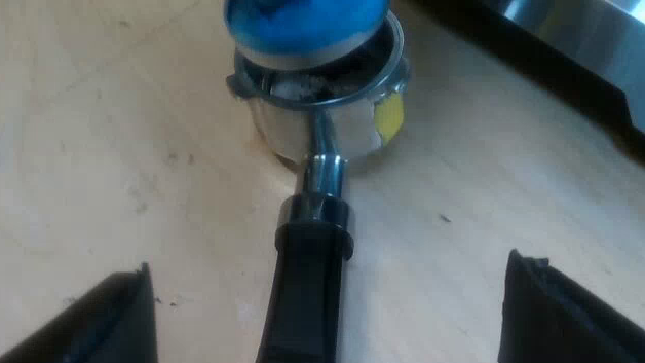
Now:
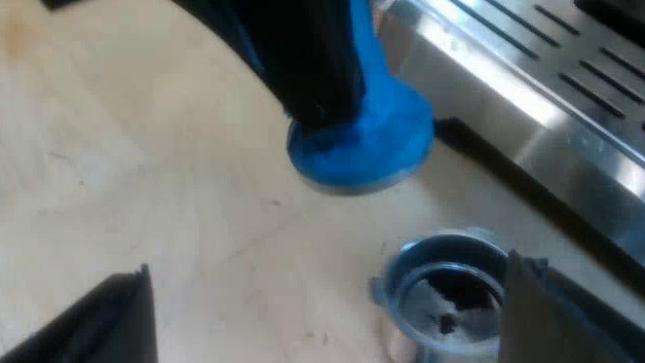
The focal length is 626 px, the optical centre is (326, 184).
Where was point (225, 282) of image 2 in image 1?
[66, 112]
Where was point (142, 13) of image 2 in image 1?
out of view
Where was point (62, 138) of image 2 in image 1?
out of view
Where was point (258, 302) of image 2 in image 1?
[108, 130]
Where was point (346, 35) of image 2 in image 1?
moved
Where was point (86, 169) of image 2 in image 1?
out of view
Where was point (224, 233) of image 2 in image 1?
[61, 61]
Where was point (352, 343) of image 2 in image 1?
[223, 160]
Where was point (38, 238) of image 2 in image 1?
out of view
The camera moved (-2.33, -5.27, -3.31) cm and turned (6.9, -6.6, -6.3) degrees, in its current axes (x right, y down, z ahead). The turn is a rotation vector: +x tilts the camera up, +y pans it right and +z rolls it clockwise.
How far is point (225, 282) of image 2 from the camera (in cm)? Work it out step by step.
In image 1: (66, 112)
Lens distortion: small
Without the rotation = (66, 112) rotated by (-6.9, 6.6, 6.3) degrees = (154, 166)
Shift in y = 166 - 282 = -116 px
Pixels from centre = 166 - 184 = -18 px
Depth = (focal length * move down - pixels from centre * move ahead) / shift = (626 * (-5.27) - (-18) * (-3.31)) / (-116) = (-3299.02 - 59.58) / (-116) = -3358.6 / (-116) = 29.0 cm
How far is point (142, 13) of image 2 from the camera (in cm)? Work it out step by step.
In image 1: out of view, so can't triangulate
Depth ≈ 41.7 cm
